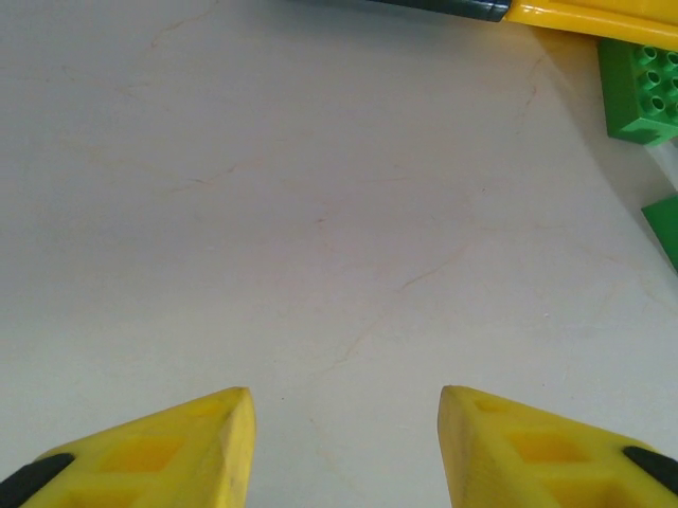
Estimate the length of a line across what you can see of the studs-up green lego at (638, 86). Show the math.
Actual size ~ 5.1 cm
Edges: (638, 46), (638, 142)
Size in the image = 142 - 46 = 96 px
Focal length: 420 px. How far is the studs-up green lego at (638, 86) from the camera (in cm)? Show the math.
Distance from the camera = focal length * actual size / size in the image = 420 * 5.1 / 96 = 22.3 cm
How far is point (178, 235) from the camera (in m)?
0.161
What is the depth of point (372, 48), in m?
0.206
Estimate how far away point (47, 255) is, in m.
0.148
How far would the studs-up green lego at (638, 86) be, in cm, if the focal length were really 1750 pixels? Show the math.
Distance from the camera = focal length * actual size / size in the image = 1750 * 5.1 / 96 = 93.0 cm
